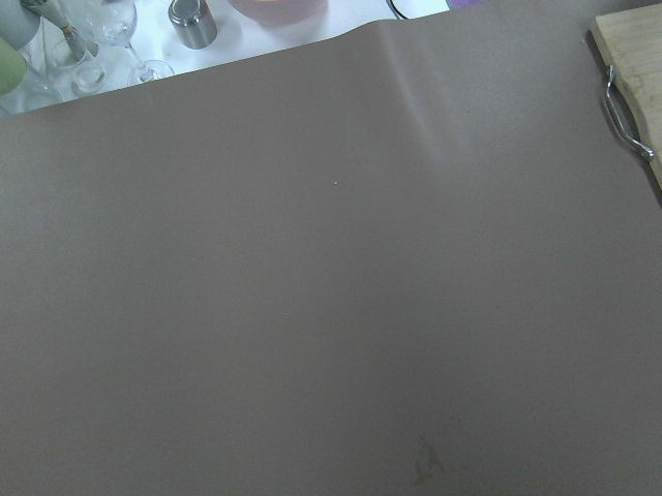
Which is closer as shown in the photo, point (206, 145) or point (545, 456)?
point (545, 456)

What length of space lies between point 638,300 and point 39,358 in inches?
23.99

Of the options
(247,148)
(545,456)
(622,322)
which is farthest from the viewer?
(247,148)

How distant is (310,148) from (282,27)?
0.265m

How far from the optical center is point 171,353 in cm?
49.0

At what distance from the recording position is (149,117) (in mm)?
569

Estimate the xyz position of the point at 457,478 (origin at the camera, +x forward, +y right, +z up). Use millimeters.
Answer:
(440, 115, -209)

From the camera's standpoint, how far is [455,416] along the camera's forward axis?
454mm

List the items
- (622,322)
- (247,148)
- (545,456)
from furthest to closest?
(247,148) → (622,322) → (545,456)

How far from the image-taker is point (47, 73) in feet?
2.273

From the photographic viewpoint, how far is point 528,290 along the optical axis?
1.583 ft

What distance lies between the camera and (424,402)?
46.0cm

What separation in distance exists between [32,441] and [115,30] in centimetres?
47.4

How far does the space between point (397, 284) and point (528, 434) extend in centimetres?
18.4

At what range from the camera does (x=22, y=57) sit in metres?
0.620

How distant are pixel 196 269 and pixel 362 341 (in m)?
0.192

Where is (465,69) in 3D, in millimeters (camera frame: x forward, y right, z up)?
(555, 155, 209)

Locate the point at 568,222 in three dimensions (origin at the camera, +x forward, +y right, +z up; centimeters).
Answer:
(49.8, 24.5, 2.9)

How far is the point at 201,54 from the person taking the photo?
27.64 inches

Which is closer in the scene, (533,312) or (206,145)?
(533,312)

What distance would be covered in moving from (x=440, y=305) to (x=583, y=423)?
16.8cm

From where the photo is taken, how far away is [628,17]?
53.8 cm

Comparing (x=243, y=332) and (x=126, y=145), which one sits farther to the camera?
(x=126, y=145)
